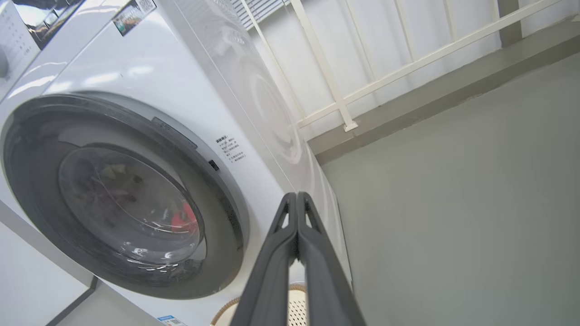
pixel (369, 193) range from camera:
90.9 cm
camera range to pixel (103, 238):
54.2 cm
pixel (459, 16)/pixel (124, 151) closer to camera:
Pixel (124, 151)
